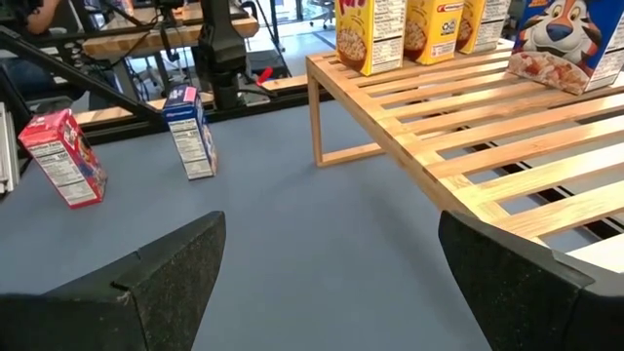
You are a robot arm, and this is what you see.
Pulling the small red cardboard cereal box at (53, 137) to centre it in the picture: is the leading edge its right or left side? right
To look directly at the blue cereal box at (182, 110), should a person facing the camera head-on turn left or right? right
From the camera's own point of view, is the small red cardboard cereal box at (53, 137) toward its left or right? left
